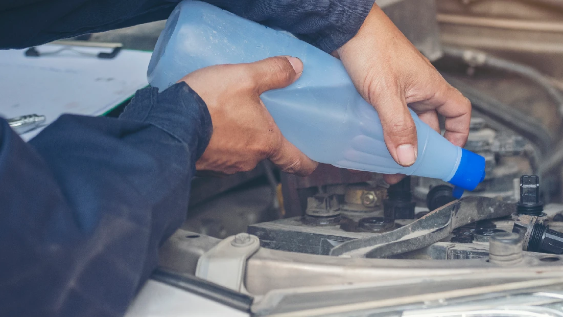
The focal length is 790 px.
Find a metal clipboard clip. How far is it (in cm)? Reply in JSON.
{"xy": [75, 49], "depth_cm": 91.0}
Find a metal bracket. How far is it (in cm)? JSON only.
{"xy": [426, 228], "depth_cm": 60.4}
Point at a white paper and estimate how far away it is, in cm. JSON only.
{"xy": [54, 81], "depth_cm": 82.4}
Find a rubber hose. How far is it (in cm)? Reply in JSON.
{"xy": [550, 90], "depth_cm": 103.3}
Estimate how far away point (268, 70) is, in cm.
58.8
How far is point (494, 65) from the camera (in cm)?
104.2
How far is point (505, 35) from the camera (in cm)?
103.0
